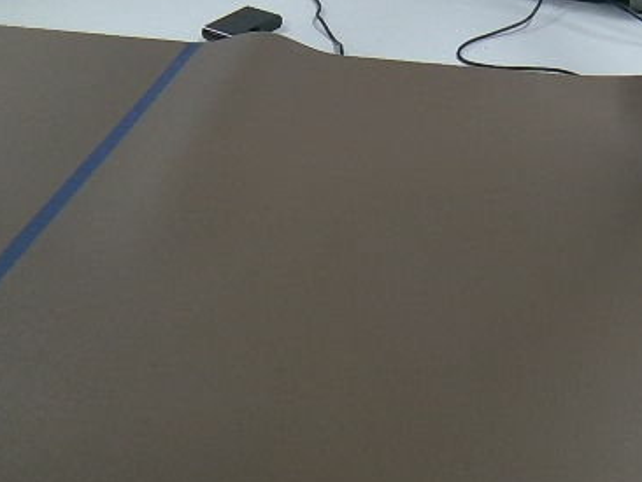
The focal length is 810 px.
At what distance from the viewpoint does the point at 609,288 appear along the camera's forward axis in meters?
0.366

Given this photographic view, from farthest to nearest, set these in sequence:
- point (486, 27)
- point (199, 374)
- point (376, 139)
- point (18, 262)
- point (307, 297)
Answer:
point (486, 27)
point (376, 139)
point (18, 262)
point (307, 297)
point (199, 374)

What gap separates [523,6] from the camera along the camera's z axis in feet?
3.036

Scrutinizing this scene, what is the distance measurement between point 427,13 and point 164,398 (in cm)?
69.0

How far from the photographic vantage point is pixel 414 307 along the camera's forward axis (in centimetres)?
36.3

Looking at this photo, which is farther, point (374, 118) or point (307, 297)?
point (374, 118)

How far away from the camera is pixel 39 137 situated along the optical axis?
50.1 centimetres

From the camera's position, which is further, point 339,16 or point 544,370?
point 339,16

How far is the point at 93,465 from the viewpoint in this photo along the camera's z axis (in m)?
0.304

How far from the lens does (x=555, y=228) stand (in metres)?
0.405

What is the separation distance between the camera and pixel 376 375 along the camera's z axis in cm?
33.1

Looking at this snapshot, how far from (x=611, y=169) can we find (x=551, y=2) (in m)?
0.546

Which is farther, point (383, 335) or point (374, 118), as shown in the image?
point (374, 118)

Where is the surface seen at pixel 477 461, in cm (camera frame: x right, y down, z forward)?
(5.8, 8.2, 29.2)

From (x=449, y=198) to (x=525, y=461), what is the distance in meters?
0.175

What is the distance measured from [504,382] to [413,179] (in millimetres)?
157

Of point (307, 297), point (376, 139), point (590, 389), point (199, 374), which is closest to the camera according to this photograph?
point (590, 389)

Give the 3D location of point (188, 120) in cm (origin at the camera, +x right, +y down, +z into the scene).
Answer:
(-7.8, -7.2, 51.0)

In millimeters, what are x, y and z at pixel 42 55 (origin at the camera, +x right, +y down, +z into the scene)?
(-187, -125, 592)

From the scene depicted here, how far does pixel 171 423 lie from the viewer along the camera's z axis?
12.51 inches

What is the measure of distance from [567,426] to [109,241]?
239mm

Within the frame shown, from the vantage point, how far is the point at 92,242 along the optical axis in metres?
0.415

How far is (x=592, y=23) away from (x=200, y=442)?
0.735m
